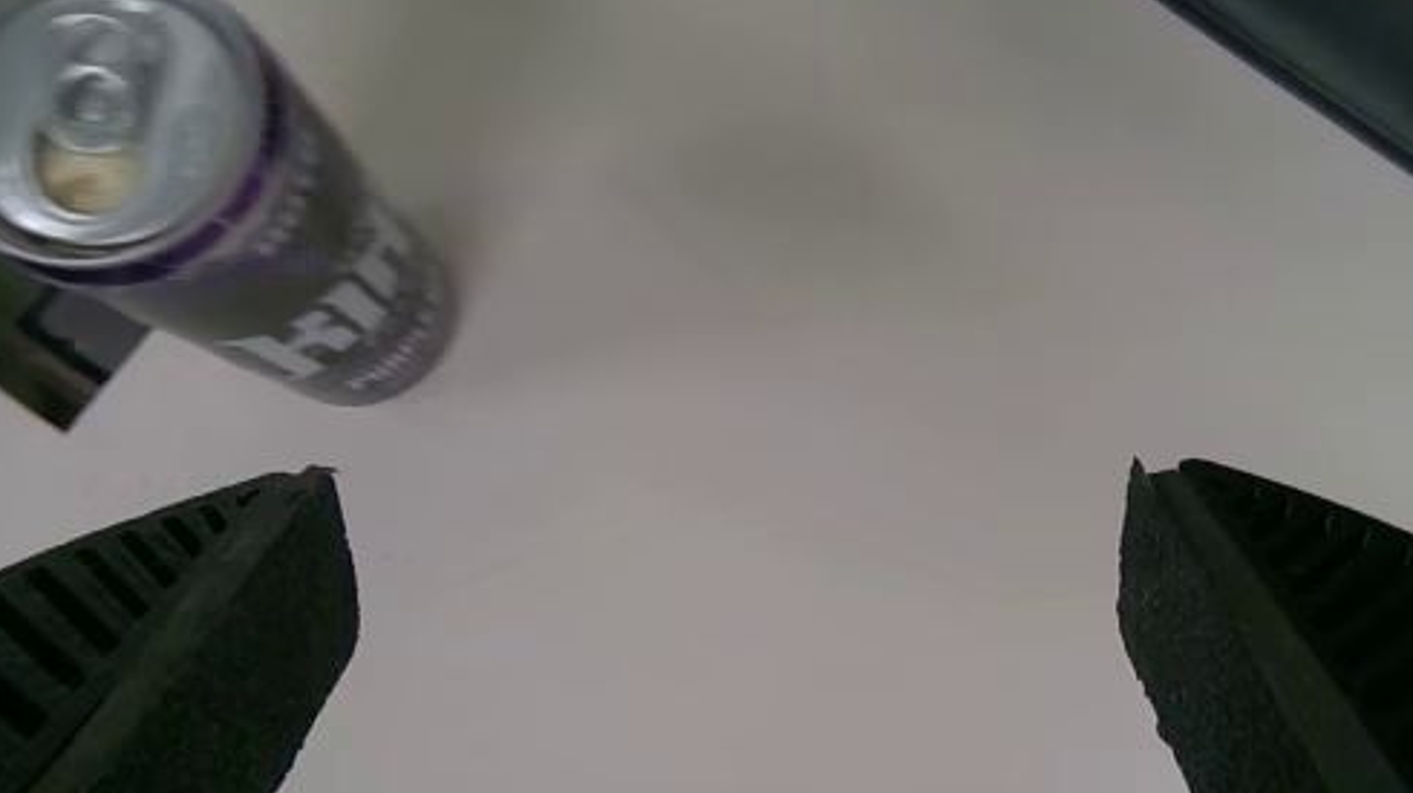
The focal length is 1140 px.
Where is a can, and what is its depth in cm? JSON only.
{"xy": [125, 139], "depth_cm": 18.5}
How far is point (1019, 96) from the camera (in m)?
0.363
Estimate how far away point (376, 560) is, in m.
0.322
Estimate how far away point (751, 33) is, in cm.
35.5
